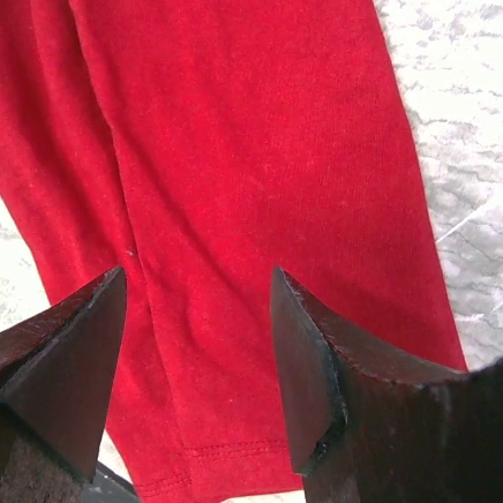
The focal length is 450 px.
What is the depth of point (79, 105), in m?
0.215
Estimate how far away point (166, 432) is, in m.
0.249
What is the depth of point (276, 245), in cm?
21.2
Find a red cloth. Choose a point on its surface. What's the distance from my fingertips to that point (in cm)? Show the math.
Where the fingertips would meet: pixel (195, 280), depth ~ 14.9 cm
Red cloth: pixel (184, 117), depth ~ 21.1 cm
Ahead = object depth - fingertip depth = 21.1 - 14.9 = 6.2 cm
Right of the fingertips ~ -0.8 cm
Down from the fingertips ~ -6.8 cm
Distance = sqrt(ahead**2 + right**2 + down**2) = sqrt(6.2**2 + (-0.8)**2 + (-6.8)**2) = 9.2 cm
